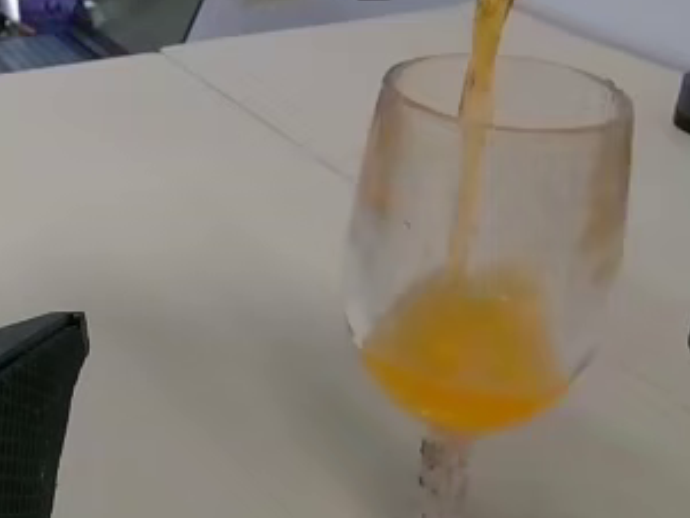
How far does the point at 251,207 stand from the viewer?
0.474 meters

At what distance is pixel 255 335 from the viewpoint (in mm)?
370

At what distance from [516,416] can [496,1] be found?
3.91 inches

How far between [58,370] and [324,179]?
42.8 centimetres

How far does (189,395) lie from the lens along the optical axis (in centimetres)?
33.5

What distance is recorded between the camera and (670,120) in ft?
2.038

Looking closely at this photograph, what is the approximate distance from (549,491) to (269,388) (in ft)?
0.351

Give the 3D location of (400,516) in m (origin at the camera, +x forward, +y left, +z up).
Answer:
(0.291, -0.017, -0.082)

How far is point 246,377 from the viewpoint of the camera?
0.347 m

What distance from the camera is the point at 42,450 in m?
0.086

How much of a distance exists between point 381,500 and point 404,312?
0.362ft

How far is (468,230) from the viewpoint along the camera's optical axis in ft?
0.634

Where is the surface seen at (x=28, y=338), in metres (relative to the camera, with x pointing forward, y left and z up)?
(0.086, 0.030, -0.008)

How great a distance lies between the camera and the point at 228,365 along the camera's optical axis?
35.2 cm

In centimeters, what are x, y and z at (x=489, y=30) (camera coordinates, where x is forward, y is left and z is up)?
(21.8, -3.4, 5.4)

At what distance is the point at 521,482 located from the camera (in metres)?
0.303

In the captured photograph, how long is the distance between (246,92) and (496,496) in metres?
0.420

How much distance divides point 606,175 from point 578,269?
0.86 inches
